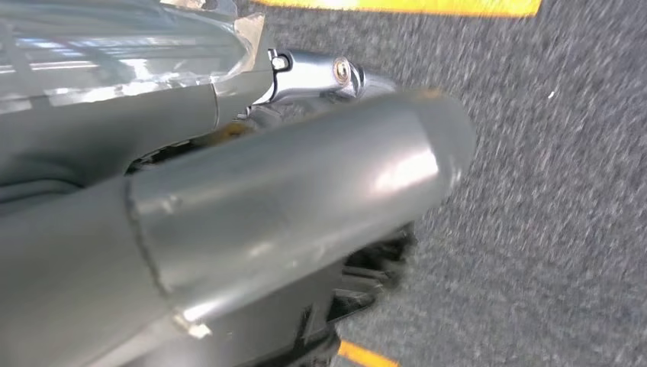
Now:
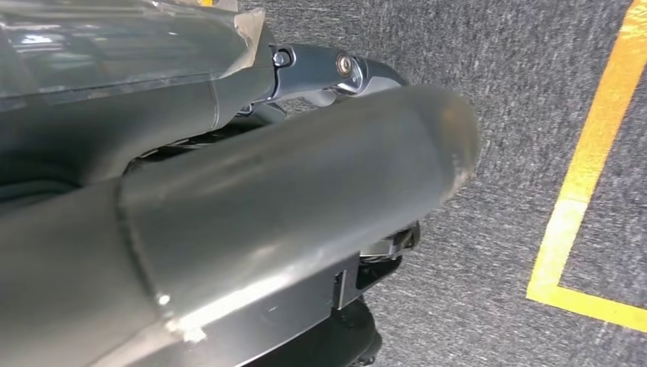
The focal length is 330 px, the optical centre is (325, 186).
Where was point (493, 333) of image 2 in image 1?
out of view
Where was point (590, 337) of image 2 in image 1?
out of view
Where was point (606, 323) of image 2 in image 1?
out of view
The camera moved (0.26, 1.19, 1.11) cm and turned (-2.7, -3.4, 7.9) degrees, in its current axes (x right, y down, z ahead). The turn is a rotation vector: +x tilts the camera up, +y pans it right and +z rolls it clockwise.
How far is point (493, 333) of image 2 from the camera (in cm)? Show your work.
In image 1: out of view, so can't triangulate
Depth by eye ≈ 45.2 cm
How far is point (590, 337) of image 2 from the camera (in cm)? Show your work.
In image 1: out of view, so can't triangulate
Depth by eye ≈ 40.6 cm
